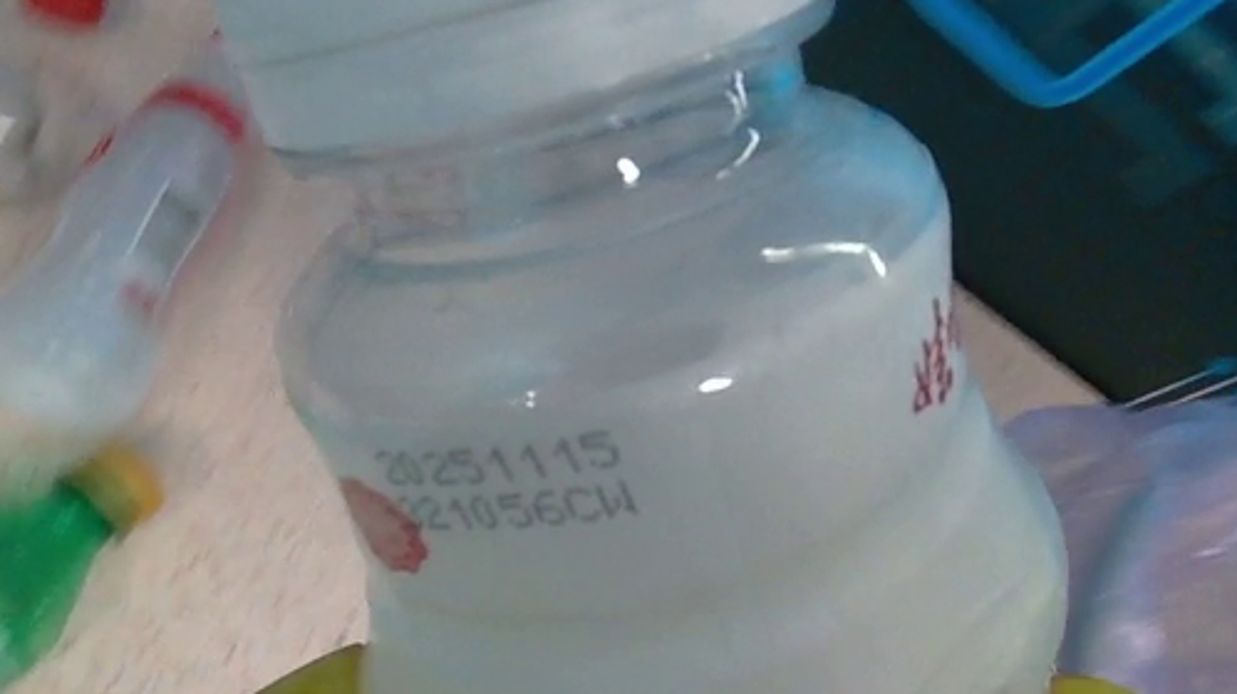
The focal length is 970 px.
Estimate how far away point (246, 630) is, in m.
0.373
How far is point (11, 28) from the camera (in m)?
0.404
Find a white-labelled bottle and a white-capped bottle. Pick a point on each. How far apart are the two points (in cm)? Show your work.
White-labelled bottle: pixel (68, 345), depth ≈ 31.8 cm
White-capped bottle: pixel (717, 598), depth ≈ 6.0 cm
Offset across the image ≈ 21.5 cm
Depth offset = 31.8 - 6.0 = 25.8 cm
Distance = sqrt(offset across the image^2 + depth offset^2) = sqrt(21.5^2 + 25.8^2) = 33.6 cm
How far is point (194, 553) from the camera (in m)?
0.373
